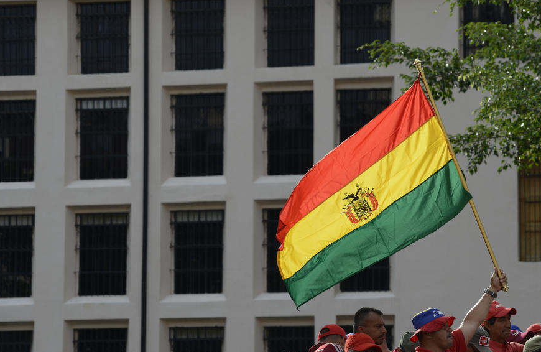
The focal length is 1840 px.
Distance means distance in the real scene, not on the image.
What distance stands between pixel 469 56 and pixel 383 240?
32.8 feet

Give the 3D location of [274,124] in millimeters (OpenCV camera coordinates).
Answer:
(82, -1044, 37332)

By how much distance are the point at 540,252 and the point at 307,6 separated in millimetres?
7082

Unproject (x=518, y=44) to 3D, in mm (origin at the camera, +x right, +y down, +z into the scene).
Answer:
(3239, -1715, 23923)

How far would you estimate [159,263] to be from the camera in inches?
1458

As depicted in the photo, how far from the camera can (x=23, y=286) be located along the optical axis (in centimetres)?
3818

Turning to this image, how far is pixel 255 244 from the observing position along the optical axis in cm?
3663

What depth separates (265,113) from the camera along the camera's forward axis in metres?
37.4

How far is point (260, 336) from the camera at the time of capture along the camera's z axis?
36.6m

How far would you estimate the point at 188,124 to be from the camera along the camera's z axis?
1492 inches

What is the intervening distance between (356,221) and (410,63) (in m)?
13.5

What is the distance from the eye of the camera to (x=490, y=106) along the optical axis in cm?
2369

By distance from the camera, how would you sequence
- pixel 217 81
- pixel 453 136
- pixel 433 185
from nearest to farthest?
1. pixel 433 185
2. pixel 453 136
3. pixel 217 81

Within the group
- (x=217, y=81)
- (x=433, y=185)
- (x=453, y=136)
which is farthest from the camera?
(x=217, y=81)

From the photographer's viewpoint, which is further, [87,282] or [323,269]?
[87,282]

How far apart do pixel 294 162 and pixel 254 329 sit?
350 cm

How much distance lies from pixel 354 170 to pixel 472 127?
33.9ft

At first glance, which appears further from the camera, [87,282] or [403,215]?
[87,282]

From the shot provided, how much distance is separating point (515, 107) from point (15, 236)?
17.8 m

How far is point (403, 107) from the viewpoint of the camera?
1622 cm

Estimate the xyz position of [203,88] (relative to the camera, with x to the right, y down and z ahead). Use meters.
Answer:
(-1.37, -1.80, 37.62)

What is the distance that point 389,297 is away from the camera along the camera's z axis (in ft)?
116

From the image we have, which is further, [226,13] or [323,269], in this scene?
[226,13]
